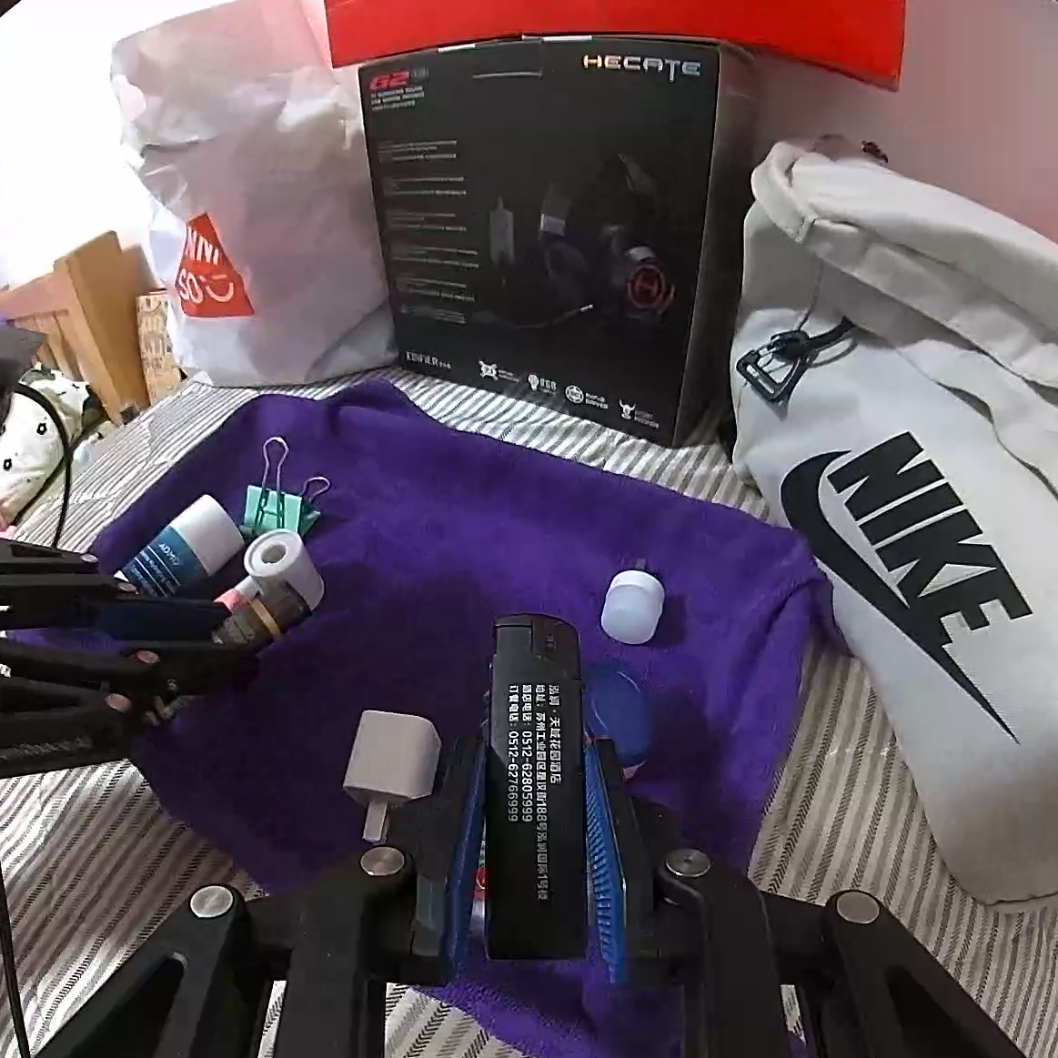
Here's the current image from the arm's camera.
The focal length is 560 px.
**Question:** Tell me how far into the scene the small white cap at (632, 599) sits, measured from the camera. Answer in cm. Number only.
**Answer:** 21.6

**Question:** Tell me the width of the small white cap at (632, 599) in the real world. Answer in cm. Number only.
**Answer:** 2.3

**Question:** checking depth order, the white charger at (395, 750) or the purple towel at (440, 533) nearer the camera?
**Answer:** white charger

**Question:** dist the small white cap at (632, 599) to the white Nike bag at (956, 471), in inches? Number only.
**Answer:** 5.2

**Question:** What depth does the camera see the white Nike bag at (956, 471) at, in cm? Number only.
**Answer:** 14.6

